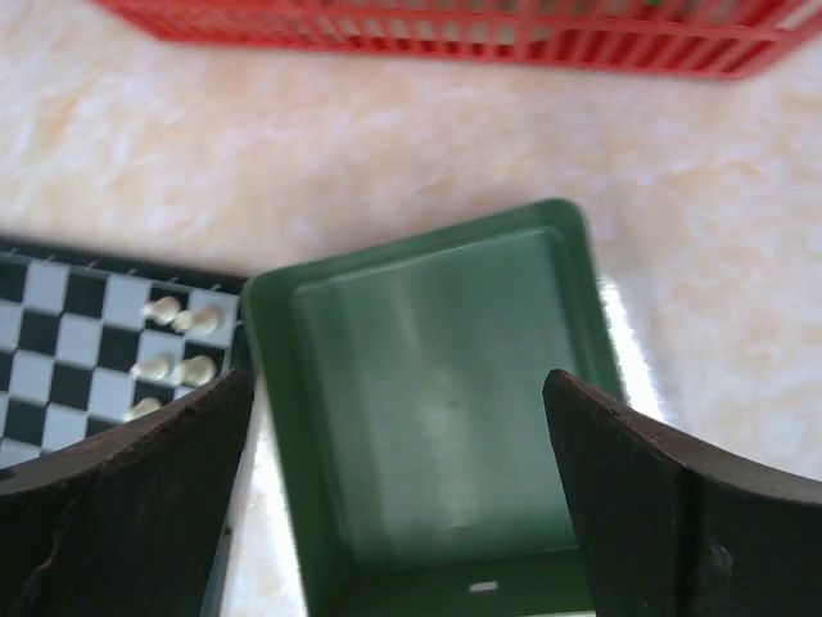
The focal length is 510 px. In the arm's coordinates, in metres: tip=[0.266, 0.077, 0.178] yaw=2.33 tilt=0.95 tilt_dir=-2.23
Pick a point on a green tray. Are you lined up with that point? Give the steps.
Green tray: at (406, 354)
Going straight down, the gripper lands at: (457, 362)
Offset right in the image ~ -0.032 m
Offset up in the image ~ 0.004 m
Image right, in the arm's axes = (cos(yaw), sin(yaw)) = (cos(2.33), sin(2.33)) = (-0.688, 0.725)
Image up, in the arm's axes = (-sin(yaw), cos(yaw)) = (-0.725, -0.688)
Move = offset right * image right + offset up * image up = -0.032 * (-0.688, 0.725) + 0.004 * (-0.725, -0.688) = (0.019, -0.026) m
New position = tip + move = (0.266, 0.077) + (0.019, -0.026) = (0.285, 0.051) m
Distance to move = sqrt(0.019**2 + (-0.026)**2) = 0.032 m
Lined up (within 0.02 m)? 0.032 >= 0.02, so no
